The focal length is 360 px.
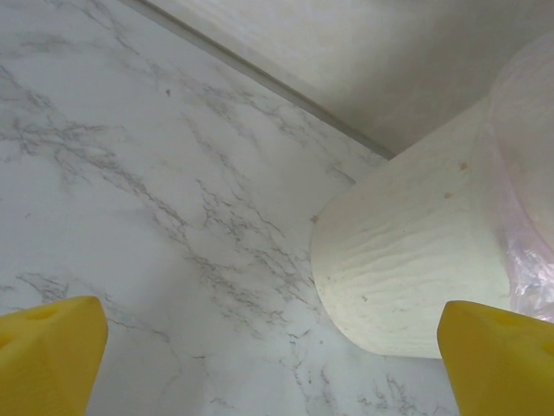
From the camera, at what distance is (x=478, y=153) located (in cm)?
26.7

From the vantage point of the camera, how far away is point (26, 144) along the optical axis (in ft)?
1.031

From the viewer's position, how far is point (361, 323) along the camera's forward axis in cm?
39.1

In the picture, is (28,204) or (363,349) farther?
(363,349)

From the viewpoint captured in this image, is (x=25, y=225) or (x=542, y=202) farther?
(x=25, y=225)

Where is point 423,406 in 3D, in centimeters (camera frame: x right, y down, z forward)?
(18.6, 25.1, 46.2)

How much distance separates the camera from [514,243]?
0.235m

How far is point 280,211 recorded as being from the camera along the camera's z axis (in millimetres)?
444

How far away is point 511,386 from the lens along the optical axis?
0.225 ft

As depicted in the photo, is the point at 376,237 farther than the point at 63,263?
Yes

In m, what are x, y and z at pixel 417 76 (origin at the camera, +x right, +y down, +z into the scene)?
(0.193, -0.181, 0.499)

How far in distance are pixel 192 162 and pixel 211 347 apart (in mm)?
195

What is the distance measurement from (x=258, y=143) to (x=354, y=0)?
0.655 feet

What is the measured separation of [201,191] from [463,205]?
9.98 inches

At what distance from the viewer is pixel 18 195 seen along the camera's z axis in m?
0.297

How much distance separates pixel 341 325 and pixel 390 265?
0.408 ft

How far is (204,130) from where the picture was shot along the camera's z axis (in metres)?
0.425

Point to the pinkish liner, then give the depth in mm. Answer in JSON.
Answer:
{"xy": [525, 217], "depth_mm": 229}
